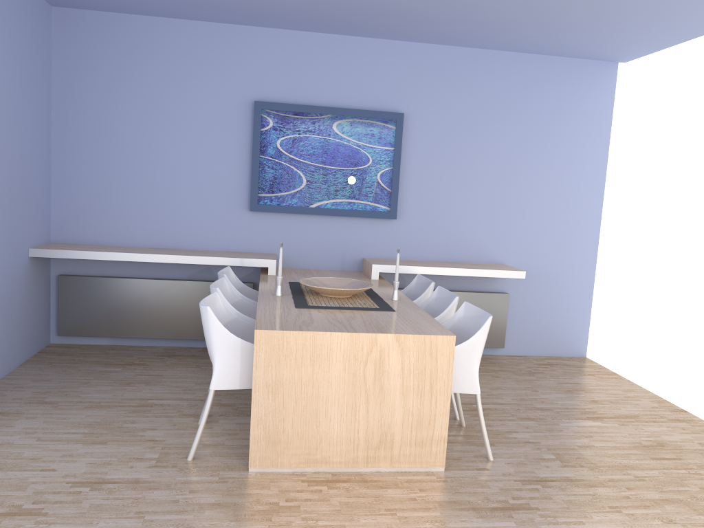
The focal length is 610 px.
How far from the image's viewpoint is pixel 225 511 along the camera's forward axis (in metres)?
2.64

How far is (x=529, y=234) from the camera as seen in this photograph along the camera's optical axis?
5516 mm

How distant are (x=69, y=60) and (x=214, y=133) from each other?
1235 mm

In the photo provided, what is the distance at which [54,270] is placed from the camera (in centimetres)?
501

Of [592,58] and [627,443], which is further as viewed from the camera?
[592,58]

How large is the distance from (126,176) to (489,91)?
3152 mm

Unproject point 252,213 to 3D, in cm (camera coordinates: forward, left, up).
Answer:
(516, 84, 43)

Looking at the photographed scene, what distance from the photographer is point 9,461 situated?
297 cm

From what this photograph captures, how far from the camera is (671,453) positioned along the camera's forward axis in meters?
3.58

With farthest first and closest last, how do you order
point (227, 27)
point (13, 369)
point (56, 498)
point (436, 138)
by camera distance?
point (436, 138)
point (227, 27)
point (13, 369)
point (56, 498)

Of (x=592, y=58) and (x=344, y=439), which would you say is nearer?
(x=344, y=439)

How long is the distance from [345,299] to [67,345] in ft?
8.58

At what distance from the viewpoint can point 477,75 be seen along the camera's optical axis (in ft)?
17.3

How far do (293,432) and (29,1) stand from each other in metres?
3.60

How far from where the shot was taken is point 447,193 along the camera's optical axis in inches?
211

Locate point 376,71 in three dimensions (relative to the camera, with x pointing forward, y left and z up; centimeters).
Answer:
(516, -21, 163)

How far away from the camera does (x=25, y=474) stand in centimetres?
285

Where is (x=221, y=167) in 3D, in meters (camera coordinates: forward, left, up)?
(5.08, 1.09, 0.81)

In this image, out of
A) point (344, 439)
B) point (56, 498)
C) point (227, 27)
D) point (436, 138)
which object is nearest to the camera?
point (56, 498)

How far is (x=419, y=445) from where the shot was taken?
10.2 feet

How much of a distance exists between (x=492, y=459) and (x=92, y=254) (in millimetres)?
3211

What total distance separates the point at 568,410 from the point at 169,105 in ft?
12.6

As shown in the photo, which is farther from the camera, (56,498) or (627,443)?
(627,443)
